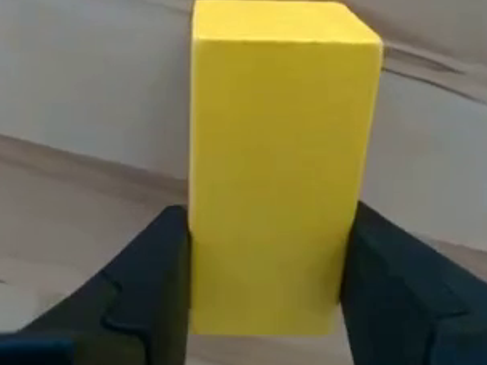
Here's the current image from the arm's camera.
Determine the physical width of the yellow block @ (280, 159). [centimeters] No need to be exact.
Approximately 3 cm

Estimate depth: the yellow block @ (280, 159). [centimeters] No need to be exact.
Approximately 9 cm

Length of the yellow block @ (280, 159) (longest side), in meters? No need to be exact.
Approximately 0.06 m

